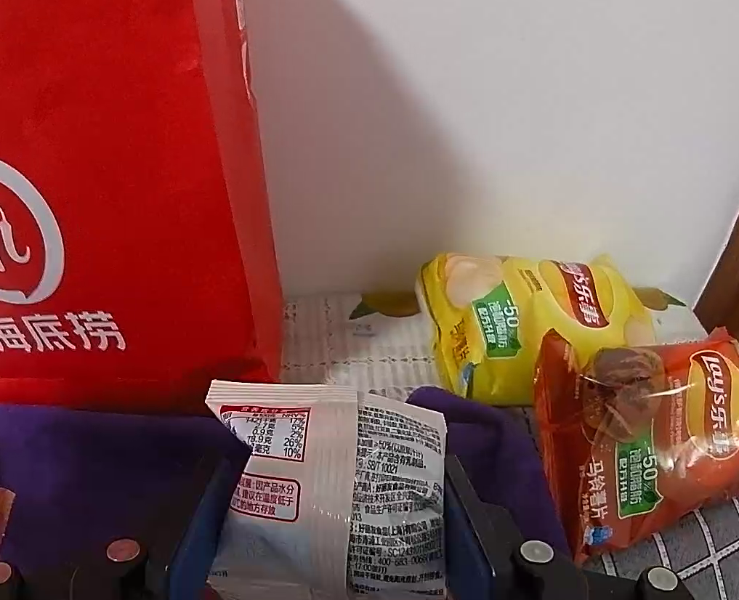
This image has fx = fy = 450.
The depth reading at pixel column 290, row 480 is 9 centimeters.
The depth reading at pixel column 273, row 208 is 29 centimeters.
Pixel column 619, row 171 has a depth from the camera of 30 centimeters.
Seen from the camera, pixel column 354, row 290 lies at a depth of 34 centimeters.
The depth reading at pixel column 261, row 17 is 21 centimeters.
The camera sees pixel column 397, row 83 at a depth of 25 centimeters.
